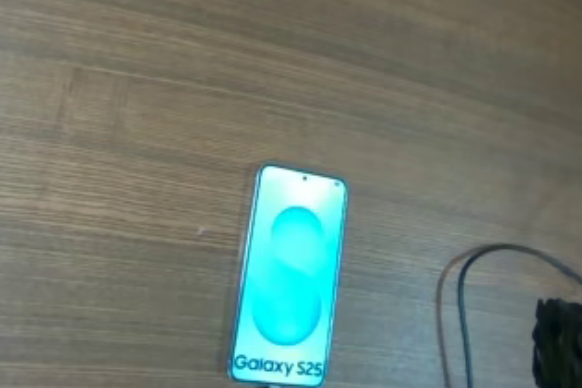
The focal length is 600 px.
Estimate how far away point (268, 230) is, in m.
0.417
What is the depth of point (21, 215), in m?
0.369
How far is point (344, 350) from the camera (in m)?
0.430
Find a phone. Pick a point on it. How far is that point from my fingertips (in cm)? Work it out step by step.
Where the fingertips would meet: at (261, 329), depth ≈ 9.5 cm
Phone: at (279, 348), depth ≈ 40.4 cm
Ahead = object depth - fingertip depth = 40.4 - 9.5 = 30.9 cm
Right of the fingertips ≈ 0.9 cm
Down from the fingertips ≈ 12.2 cm
Total distance = √(ahead² + right² + down²) = √(30.9² + 0.9² + 12.2²) = 33.2 cm
